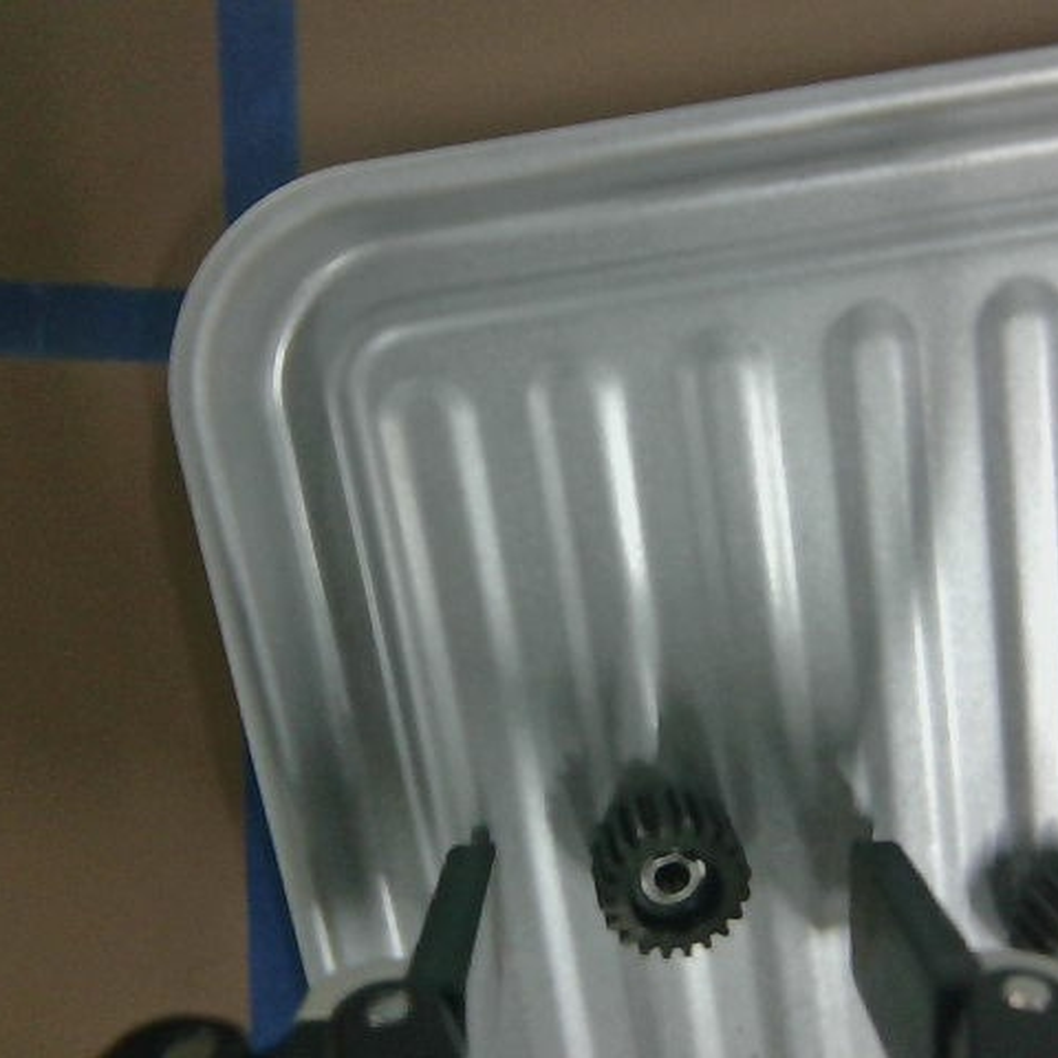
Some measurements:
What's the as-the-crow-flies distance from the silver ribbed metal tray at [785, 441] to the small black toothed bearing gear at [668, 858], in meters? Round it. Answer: 0.06 meters.
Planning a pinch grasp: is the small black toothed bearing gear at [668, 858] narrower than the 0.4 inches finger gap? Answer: No.
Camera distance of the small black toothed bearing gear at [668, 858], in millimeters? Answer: 147 millimeters.
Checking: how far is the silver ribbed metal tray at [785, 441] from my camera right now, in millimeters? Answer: 142 millimeters.
